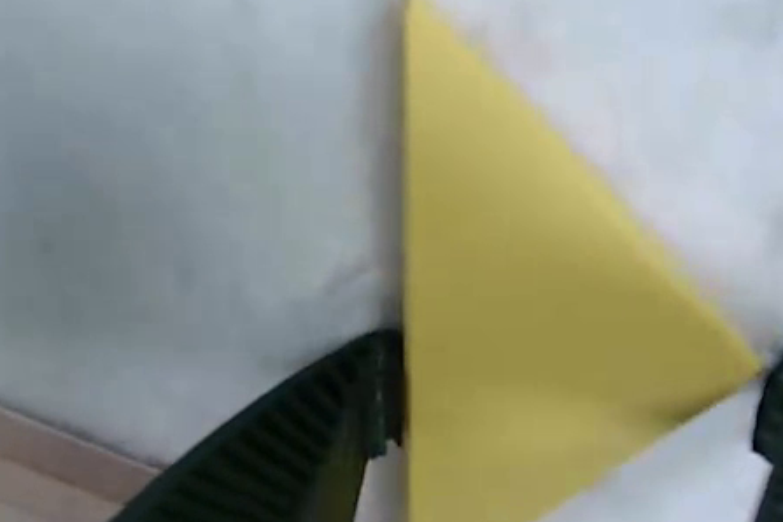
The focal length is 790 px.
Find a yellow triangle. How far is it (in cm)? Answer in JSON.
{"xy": [559, 345], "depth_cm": 11.3}
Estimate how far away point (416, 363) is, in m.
0.12
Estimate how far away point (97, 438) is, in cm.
13.5
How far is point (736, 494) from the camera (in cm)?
12.9
